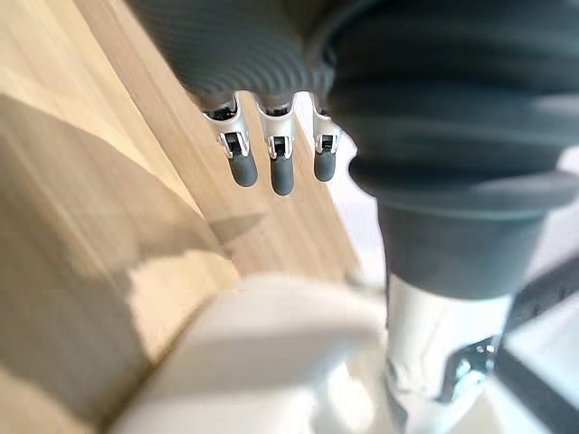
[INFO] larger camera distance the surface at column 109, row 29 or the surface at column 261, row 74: the surface at column 109, row 29
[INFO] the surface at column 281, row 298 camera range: 132 millimetres
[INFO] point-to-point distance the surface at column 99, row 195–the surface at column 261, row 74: 50 millimetres
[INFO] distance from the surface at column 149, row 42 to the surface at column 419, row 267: 125 millimetres
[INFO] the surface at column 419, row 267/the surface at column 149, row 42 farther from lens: the surface at column 149, row 42
